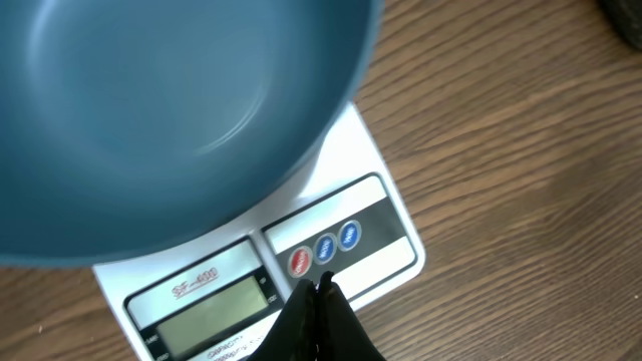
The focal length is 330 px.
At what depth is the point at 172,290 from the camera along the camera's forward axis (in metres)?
0.16

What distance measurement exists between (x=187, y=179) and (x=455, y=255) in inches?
6.11

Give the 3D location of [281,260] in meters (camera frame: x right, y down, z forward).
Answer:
(-0.021, 0.040, 0.165)

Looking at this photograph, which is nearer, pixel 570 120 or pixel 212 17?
pixel 212 17

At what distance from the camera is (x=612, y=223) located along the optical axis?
0.21m

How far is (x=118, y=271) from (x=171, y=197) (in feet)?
0.19

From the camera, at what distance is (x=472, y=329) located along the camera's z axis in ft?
0.63

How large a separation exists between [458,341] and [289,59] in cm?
18.1

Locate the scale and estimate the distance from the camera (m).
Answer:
[366,140], 0.173 m

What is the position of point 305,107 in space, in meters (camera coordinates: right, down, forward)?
(-0.007, -0.030, 0.132)

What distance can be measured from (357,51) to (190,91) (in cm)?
9.0

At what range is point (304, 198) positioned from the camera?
16.7cm

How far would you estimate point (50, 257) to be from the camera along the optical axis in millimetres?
81

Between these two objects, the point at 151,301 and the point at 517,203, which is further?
the point at 517,203

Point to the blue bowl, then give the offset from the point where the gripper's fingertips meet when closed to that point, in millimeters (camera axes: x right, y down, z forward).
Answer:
[172,110], offset (-68, -66, 53)

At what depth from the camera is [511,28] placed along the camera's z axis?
21.4cm

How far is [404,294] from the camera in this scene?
0.19 m

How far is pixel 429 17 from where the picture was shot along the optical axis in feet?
0.69
